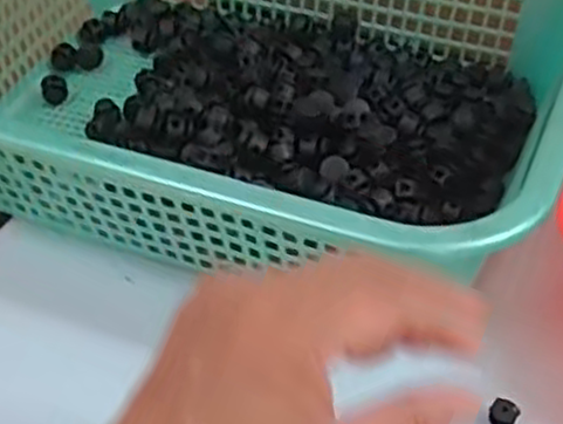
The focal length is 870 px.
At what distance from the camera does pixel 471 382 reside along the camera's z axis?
41.0 cm

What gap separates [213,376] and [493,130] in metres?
0.34

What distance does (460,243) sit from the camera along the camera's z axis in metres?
0.36

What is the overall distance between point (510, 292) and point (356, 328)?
207 mm

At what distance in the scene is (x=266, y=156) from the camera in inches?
19.82

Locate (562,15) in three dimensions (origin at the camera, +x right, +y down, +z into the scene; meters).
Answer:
(0.173, -0.119, 0.552)

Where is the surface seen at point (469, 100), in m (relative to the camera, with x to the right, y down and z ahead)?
(0.119, -0.069, 0.561)

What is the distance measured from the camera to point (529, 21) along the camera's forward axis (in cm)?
57.3

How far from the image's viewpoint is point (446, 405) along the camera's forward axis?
270 millimetres

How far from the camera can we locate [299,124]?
1.702ft

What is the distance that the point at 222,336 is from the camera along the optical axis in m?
0.23

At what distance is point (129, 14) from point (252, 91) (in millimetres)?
152

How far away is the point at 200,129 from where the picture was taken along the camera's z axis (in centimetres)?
52.0

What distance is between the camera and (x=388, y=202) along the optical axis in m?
0.47

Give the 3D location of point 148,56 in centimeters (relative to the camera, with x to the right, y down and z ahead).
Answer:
(-9.2, -10.5, 62.0)
